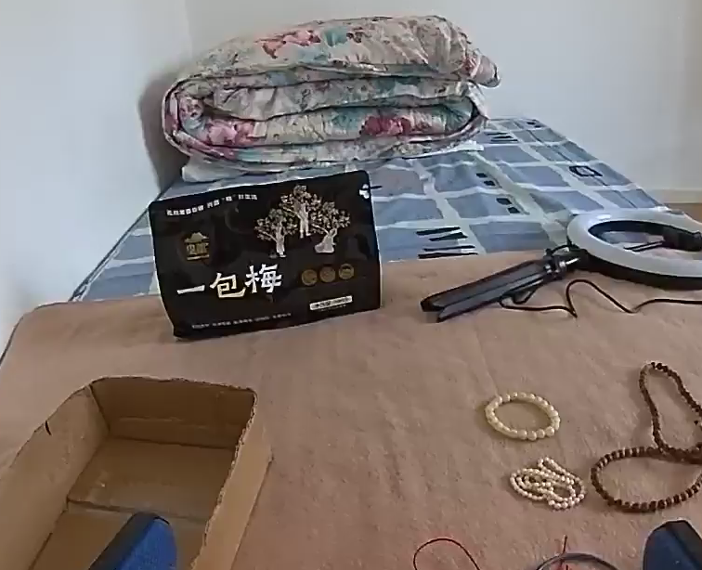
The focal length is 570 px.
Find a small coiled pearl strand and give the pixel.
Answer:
(547, 485)

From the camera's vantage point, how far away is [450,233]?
0.84 m

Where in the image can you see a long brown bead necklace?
[682, 461]

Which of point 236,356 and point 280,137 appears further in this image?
point 280,137

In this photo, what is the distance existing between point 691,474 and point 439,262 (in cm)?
42.3

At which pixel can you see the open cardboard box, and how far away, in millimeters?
(106, 508), 388 millimeters

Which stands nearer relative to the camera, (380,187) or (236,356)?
(236,356)

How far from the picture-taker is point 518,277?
631mm

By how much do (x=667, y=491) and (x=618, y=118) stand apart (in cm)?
167.7

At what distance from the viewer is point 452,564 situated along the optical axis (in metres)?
0.32

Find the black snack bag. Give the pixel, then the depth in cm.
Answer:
(268, 257), 60.0 cm

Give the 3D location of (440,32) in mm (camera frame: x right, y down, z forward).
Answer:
(182, -556, 1153)

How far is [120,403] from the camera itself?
44.9 centimetres

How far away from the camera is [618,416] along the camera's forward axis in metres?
0.43

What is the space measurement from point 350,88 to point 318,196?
708 millimetres

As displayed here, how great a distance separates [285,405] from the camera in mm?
494

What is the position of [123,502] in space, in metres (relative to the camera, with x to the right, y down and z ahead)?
(-0.178, 0.160, 0.391)

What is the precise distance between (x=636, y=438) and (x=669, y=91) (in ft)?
5.61

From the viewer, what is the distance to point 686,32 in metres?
1.56

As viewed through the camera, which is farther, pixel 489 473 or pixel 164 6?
pixel 164 6

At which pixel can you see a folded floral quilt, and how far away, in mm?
(329, 90), 1217 mm

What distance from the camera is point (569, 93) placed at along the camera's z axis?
5.522ft

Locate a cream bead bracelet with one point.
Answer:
[524,415]
